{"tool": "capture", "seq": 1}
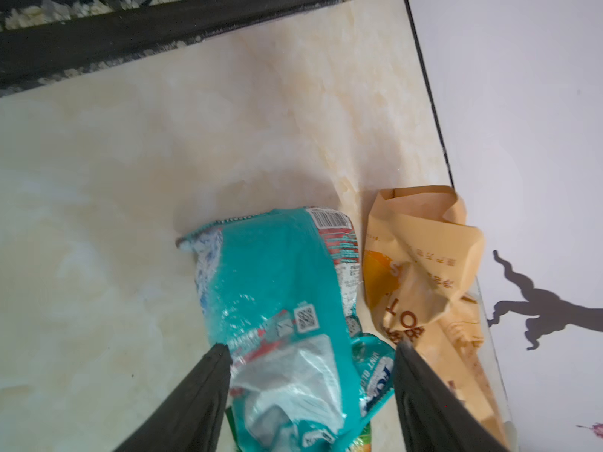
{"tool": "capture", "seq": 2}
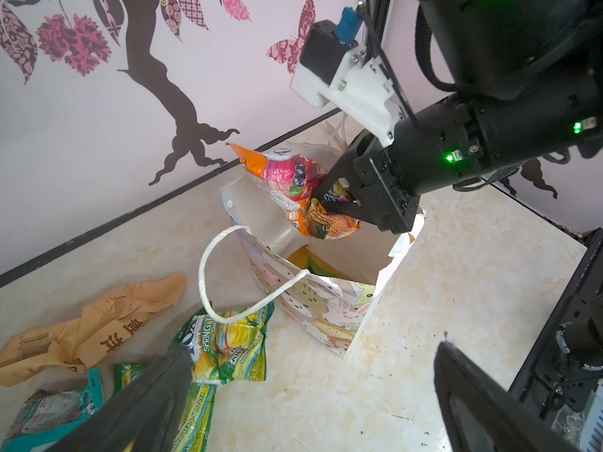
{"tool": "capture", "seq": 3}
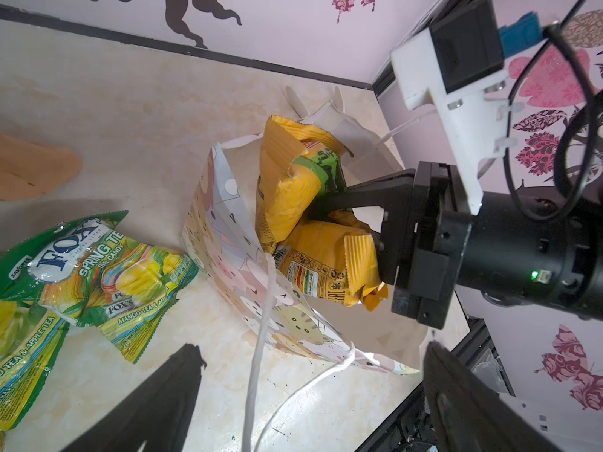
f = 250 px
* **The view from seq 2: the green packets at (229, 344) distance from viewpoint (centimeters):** 41.7
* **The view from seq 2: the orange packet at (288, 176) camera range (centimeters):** 23.0
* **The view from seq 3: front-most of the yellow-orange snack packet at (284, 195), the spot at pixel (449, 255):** spot at pixel (449, 255)
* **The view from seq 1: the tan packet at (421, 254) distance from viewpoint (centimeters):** 16.9
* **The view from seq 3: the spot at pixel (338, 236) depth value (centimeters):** 15.7
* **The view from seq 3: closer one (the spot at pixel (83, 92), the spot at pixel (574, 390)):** spot at pixel (83, 92)
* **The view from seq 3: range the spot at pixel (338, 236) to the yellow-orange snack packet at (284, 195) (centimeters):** 4.3
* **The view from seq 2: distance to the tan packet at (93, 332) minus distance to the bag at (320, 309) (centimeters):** 10.3
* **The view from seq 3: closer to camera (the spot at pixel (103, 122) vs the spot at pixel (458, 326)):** spot at pixel (103, 122)
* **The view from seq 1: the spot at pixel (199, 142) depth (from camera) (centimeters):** 15.1
